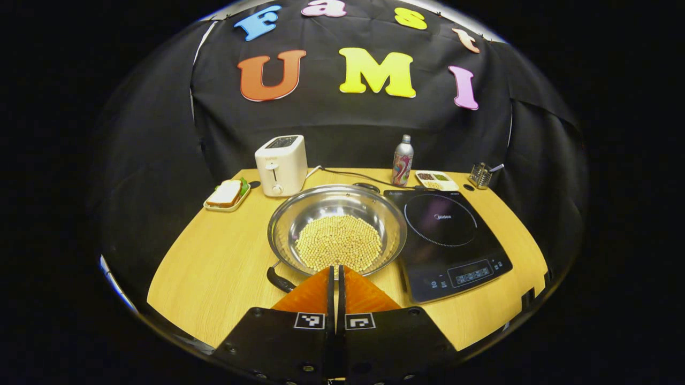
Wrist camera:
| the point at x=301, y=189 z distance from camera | 0.55 m |
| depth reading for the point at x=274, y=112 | 0.61 m |
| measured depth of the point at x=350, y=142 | 0.72 m |
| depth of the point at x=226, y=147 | 0.66 m |
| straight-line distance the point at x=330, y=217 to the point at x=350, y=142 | 0.46 m |
